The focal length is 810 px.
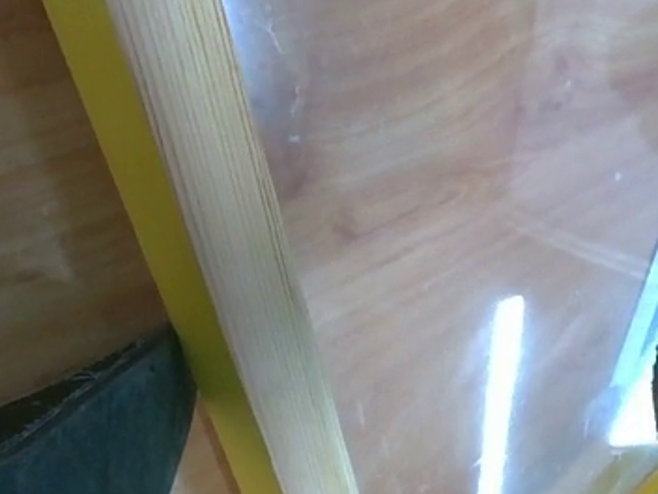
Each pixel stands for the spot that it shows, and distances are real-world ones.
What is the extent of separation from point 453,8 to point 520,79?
3.4 centimetres

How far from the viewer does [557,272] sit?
0.245m

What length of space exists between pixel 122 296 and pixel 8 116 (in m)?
0.037

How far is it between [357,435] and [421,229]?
0.055 metres

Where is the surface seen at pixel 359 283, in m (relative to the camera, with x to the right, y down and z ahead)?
(0.008, 0.008, 0.185)

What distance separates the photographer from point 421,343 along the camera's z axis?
0.209 metres

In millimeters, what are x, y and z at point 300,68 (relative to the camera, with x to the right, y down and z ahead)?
(-5, -33, 151)

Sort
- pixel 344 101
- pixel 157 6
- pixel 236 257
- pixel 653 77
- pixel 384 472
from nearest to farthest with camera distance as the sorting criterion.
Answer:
pixel 157 6 < pixel 236 257 < pixel 344 101 < pixel 384 472 < pixel 653 77

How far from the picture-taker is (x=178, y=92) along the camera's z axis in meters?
0.122

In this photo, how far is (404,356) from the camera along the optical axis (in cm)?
20.6

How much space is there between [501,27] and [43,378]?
122 millimetres

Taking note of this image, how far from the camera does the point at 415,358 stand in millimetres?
210

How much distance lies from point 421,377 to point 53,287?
0.109 m

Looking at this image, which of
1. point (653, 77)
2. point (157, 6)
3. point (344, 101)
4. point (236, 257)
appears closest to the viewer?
point (157, 6)

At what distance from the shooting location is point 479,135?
19.4cm

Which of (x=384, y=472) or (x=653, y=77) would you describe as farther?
(x=653, y=77)

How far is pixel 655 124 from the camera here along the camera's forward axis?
0.827ft

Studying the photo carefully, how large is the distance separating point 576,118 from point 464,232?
0.050 meters

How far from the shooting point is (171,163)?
0.126 metres

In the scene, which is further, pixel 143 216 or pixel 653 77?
pixel 653 77

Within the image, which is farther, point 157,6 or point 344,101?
point 344,101

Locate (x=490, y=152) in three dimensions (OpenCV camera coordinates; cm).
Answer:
(4.1, -2.4, 20.0)

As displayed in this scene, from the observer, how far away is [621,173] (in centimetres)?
25.0
